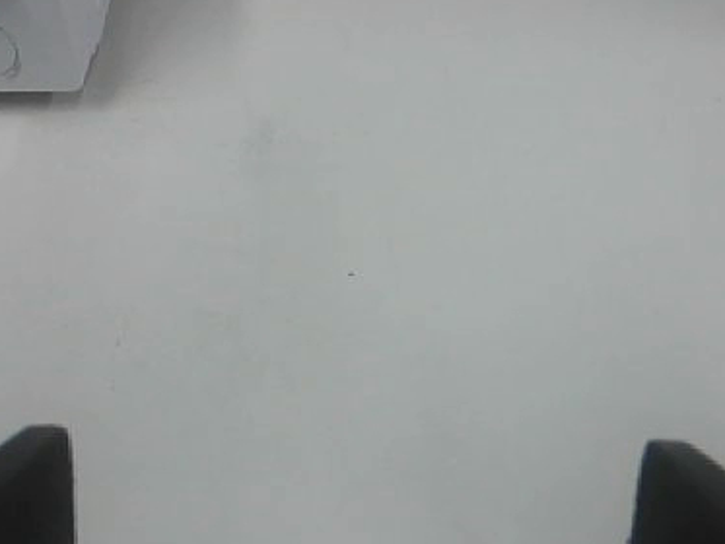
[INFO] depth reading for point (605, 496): 37.9 cm
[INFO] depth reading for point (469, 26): 57.3 cm
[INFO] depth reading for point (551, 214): 47.6 cm
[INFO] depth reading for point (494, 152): 50.4 cm
